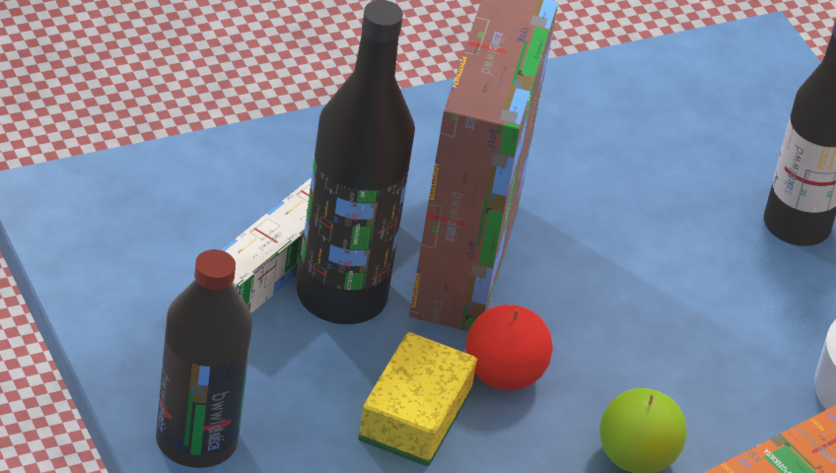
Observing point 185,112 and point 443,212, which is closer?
point 443,212

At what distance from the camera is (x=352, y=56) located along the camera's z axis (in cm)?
387.8

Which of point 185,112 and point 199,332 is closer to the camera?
point 199,332

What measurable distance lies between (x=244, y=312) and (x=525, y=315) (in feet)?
0.867

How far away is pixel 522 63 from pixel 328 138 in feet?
0.547

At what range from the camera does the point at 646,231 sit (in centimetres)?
273.9

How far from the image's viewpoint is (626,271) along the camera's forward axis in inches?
106.28

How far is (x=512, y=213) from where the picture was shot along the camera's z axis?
2658 mm

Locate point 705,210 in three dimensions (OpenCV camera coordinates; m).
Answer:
(0.249, -0.023, 2.767)

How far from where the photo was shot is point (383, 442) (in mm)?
2512

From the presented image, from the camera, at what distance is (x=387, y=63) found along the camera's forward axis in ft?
8.049

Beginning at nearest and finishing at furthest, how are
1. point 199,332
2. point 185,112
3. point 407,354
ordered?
point 199,332 < point 407,354 < point 185,112

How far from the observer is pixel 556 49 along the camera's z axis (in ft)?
12.908

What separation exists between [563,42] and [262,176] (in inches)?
49.96

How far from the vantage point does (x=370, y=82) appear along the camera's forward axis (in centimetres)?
246.3

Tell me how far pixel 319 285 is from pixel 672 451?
32.0 cm

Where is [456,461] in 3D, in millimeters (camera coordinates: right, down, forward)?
(31, 177, 2519)
